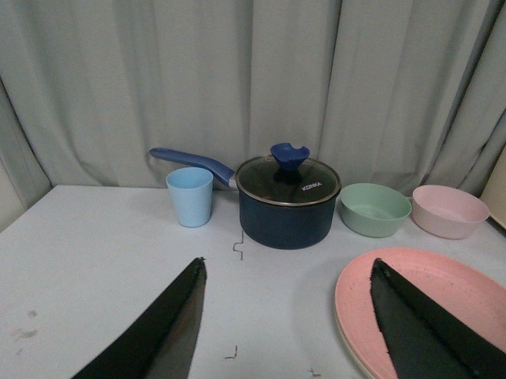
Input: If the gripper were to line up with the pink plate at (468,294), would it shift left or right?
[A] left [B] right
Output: B
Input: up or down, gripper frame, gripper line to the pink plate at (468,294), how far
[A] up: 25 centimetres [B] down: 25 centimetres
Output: B
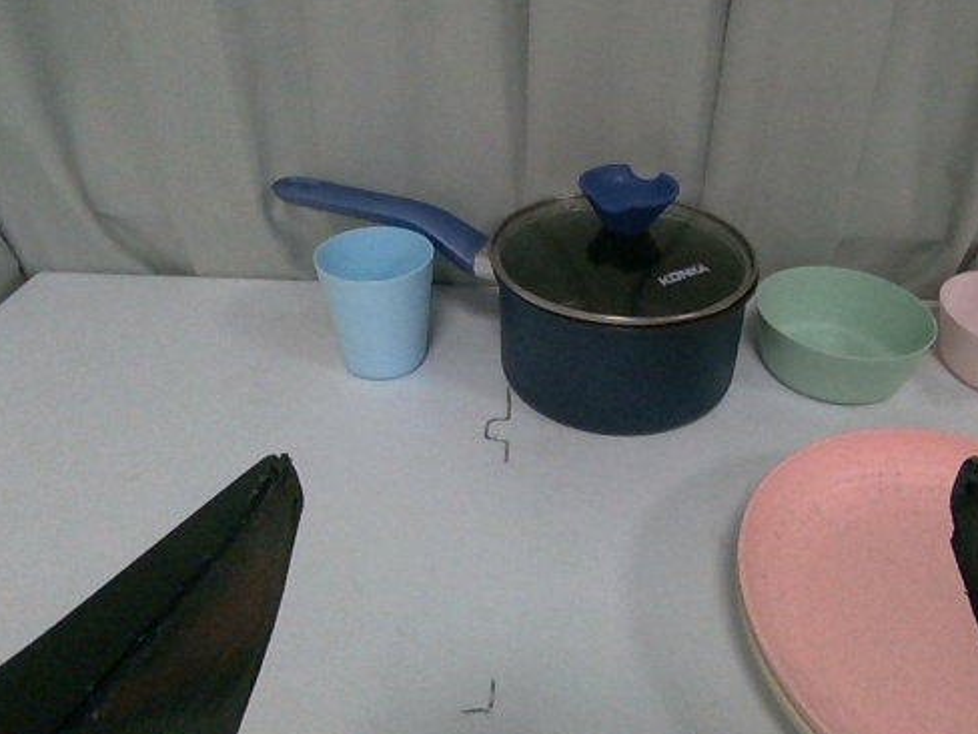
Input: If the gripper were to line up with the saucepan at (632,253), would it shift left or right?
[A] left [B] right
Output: B
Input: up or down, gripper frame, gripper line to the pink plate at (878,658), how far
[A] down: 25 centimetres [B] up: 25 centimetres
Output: A
